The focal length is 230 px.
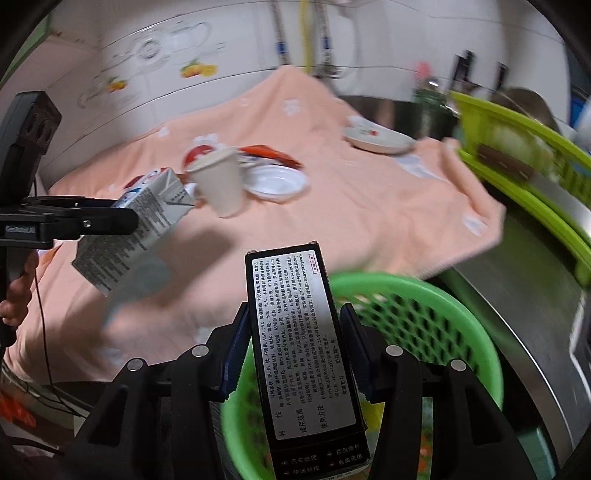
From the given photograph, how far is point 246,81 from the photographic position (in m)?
0.495

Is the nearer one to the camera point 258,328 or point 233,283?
point 258,328

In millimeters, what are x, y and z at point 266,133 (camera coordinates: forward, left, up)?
(517, 69, 299)

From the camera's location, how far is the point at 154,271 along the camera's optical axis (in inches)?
9.57

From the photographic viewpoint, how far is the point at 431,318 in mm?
227

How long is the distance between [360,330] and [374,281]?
171 millimetres

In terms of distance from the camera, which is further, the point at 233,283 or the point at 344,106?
the point at 344,106

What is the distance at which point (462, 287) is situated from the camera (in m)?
0.198

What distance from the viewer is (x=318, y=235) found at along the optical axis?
25.5 centimetres

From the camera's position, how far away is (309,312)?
10.7 cm

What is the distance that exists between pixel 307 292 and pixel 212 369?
60 mm

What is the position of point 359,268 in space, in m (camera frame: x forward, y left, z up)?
(0.251, -0.074, -0.020)

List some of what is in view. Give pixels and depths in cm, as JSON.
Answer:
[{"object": "green basket", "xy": [424, 314], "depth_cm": 23.4}, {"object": "long black box", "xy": [304, 354], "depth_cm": 9.4}]

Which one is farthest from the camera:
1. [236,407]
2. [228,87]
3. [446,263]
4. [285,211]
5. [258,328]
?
[228,87]

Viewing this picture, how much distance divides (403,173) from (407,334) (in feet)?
0.913

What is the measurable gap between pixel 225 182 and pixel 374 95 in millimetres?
607

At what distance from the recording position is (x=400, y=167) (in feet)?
1.279

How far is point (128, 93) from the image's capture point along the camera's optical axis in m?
0.380
